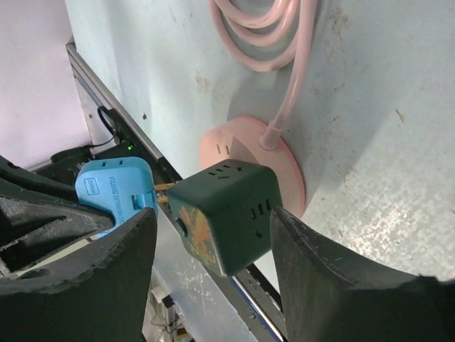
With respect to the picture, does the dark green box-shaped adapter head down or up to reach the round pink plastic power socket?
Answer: up
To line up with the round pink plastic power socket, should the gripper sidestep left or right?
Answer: right
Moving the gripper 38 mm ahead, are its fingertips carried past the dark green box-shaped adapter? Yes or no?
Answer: yes
